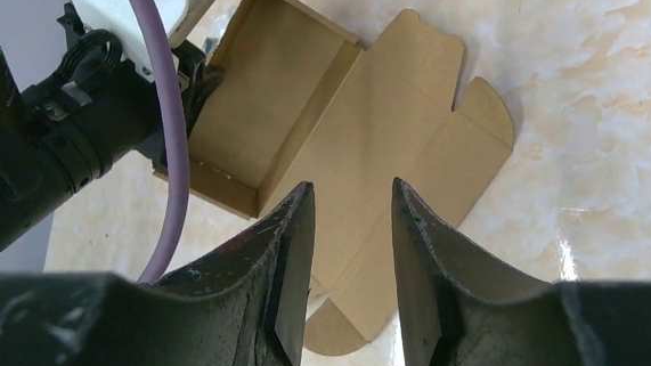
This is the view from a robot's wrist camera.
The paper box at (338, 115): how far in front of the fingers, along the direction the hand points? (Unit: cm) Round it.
18
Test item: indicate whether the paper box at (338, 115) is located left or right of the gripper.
left
